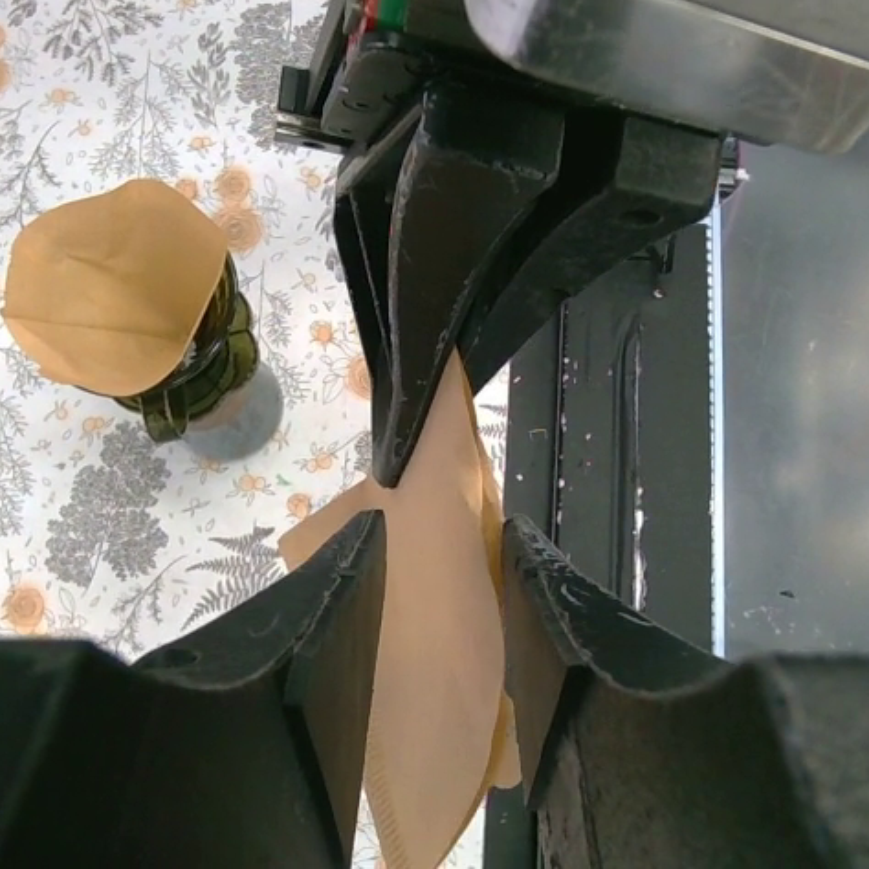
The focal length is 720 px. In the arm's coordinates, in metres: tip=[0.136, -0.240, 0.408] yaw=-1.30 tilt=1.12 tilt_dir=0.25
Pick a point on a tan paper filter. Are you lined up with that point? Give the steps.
Tan paper filter: at (440, 745)
Where the gripper would land if lowered vertically: (439, 537)
Error right in the image ≈ 0.001 m
Error up in the image ≈ -0.046 m
Image right, in the arm's axes = (cos(yaw), sin(yaw)) = (cos(-1.30), sin(-1.30)) = (0.267, -0.964)
Image up, in the arm's axes = (-sin(yaw), cos(yaw)) = (0.964, 0.267)
Move = error right × image right + error up × image up = 0.001 × (0.267, -0.964) + (-0.046) × (0.964, 0.267) = (-0.044, -0.013) m
New position = tip + move = (0.136, -0.240) + (-0.044, -0.013) = (0.092, -0.253) m
Length of the move = √((-0.044)² + (-0.013)²) = 0.046 m
Lined up (within 0.02 m)? 0.046 ≥ 0.02, so no
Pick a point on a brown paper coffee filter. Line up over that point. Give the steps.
Brown paper coffee filter: at (114, 272)
Where the gripper would land if lowered vertically: (439, 537)
Error right in the image ≈ -0.174 m
Error up in the image ≈ 0.162 m
Image right, in the arm's axes = (cos(yaw), sin(yaw)) = (cos(-1.30), sin(-1.30)) = (0.267, -0.964)
Image up, in the arm's axes = (-sin(yaw), cos(yaw)) = (0.964, 0.267)
Move = error right × image right + error up × image up = -0.174 × (0.267, -0.964) + 0.162 × (0.964, 0.267) = (0.110, 0.211) m
New position = tip + move = (0.136, -0.240) + (0.110, 0.211) = (0.246, -0.029) m
Length of the move = √(0.110² + 0.211²) = 0.238 m
Lined up already (within 0.02 m)? 0.238 ≥ 0.02, so no
